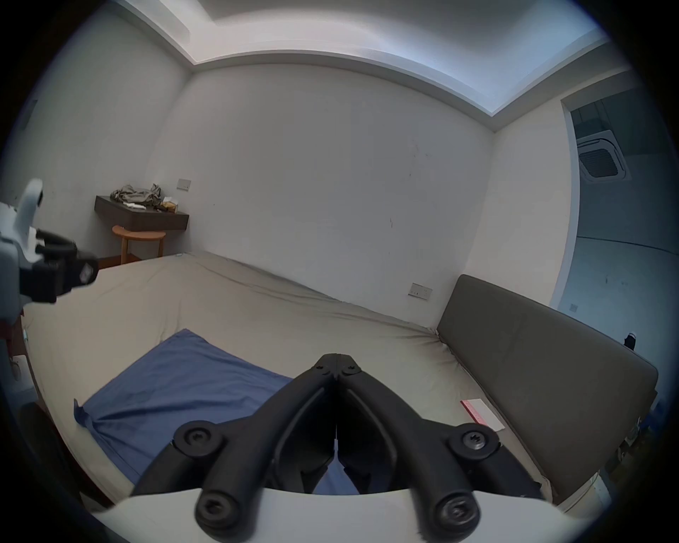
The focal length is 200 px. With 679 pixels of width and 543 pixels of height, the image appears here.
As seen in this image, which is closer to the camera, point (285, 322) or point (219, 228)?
point (285, 322)

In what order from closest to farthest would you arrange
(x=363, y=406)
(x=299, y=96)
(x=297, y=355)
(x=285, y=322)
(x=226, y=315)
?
(x=363, y=406)
(x=297, y=355)
(x=226, y=315)
(x=285, y=322)
(x=299, y=96)

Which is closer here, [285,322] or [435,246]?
[285,322]

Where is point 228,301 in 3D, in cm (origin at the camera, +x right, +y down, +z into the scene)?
(-53.5, 14.0, 86.8)

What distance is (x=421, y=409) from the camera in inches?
22.38

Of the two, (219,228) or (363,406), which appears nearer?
(363,406)

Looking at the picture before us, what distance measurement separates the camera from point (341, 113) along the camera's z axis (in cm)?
121.0

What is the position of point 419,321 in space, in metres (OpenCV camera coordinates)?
(0.625, 0.391, 1.463)

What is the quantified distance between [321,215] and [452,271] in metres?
1.066

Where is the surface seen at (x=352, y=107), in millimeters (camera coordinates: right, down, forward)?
(97, -1257, 1196)

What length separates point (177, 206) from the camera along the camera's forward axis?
4.174ft

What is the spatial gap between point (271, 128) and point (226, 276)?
3.800 ft

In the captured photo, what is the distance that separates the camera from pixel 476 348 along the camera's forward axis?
2.995 feet

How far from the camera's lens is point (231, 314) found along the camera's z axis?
2.512 feet

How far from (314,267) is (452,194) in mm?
1175

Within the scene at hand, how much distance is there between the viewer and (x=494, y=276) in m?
1.018

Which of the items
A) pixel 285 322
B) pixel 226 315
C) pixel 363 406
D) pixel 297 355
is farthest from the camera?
pixel 285 322

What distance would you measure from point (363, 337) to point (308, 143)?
1350mm

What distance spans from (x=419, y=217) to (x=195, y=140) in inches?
80.39

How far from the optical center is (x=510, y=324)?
2.394ft

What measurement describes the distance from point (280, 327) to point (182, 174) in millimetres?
1693

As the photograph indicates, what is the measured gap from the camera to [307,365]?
2.139ft

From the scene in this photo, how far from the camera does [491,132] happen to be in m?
1.156
